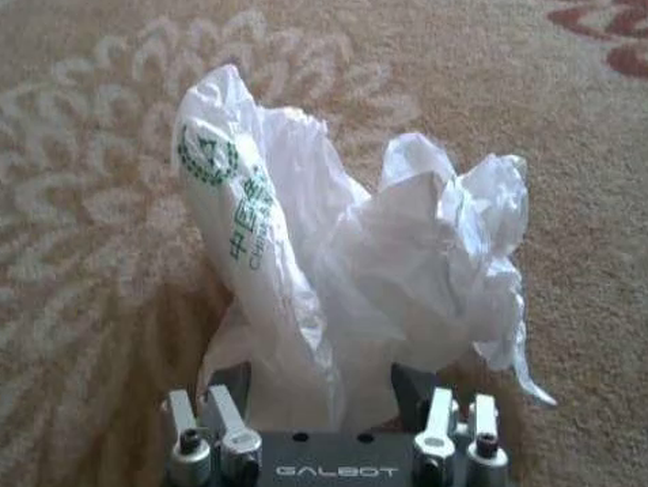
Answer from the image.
Comparing pixel (99, 8) with pixel (313, 365), the nearer to the camera is pixel (313, 365).
Measured from the camera, the crumpled white paper wad located at (334, 259) is 9.1in away.
The crumpled white paper wad located at (334, 259) and pixel (170, 267) sit about 5.0in from each other.
From the lens, pixel (124, 373) is about 10.1in away.
